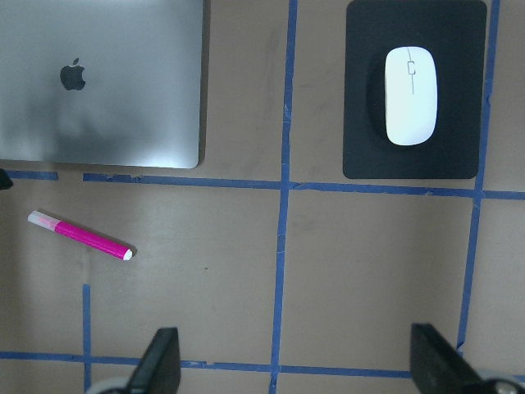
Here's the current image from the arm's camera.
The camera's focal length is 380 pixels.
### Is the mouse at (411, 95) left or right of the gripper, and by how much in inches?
right by 6.1 in

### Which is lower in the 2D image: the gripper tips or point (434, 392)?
point (434, 392)

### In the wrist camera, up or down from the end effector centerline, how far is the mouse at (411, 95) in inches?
up by 5.6 in

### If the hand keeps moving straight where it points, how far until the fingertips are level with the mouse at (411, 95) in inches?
11.4 in

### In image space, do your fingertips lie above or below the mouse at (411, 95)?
below

